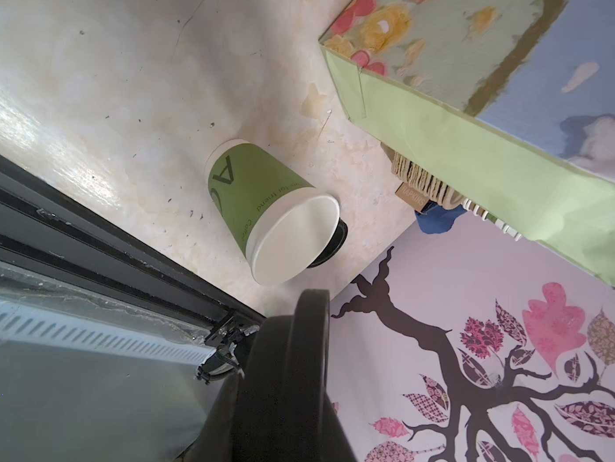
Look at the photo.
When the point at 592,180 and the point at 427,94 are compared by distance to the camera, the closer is the point at 592,180.
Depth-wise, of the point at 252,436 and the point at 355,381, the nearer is the point at 252,436.
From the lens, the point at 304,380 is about 7 centimeters away.
